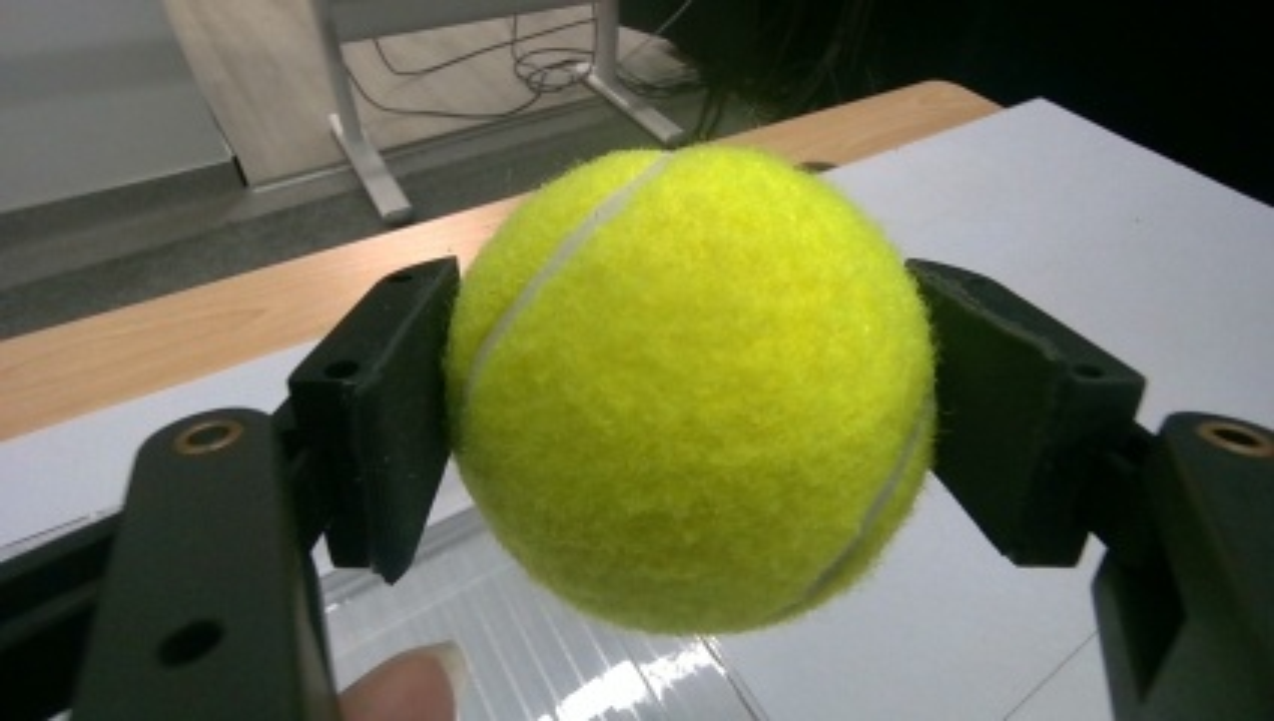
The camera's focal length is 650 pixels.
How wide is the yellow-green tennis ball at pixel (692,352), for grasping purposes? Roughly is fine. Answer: 67 mm
